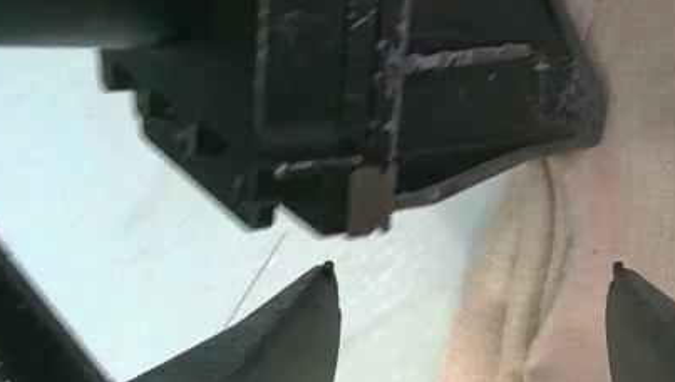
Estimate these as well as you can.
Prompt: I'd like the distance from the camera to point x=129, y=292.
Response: Point x=129, y=292 sits about 22.4 cm away.

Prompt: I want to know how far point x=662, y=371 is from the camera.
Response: 9.8 cm or so.

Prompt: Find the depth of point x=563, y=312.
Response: Depth: 17.7 cm.

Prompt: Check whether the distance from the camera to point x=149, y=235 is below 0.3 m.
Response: yes

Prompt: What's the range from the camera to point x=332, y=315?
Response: It's roughly 14.4 cm from the lens.

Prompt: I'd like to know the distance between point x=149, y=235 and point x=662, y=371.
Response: That's roughly 15.7 cm.

